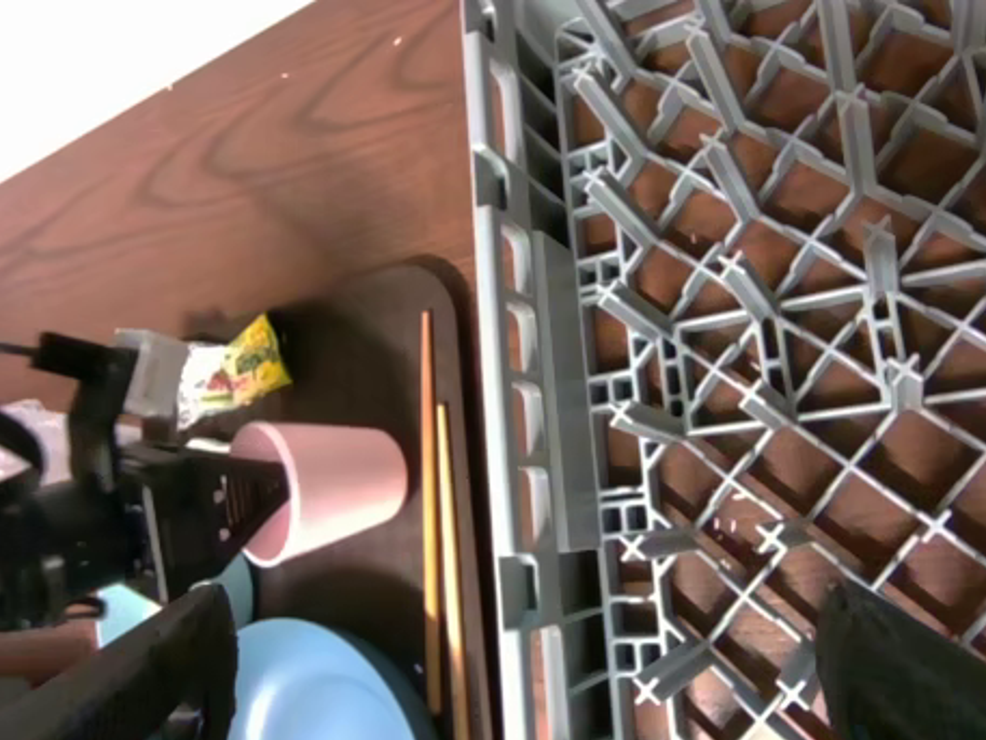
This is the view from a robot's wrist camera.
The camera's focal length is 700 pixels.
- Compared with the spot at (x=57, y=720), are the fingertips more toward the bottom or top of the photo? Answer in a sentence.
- The fingertips are nearer the top of the photo than the spot at (x=57, y=720).
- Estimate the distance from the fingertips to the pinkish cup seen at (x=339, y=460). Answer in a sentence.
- From the end effector fingertips to the pinkish cup seen at (x=339, y=460) it is 318 millimetres.
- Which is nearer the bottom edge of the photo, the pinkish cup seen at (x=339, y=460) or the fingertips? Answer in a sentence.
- The fingertips are nearer the bottom of the photo than the pinkish cup seen at (x=339, y=460).
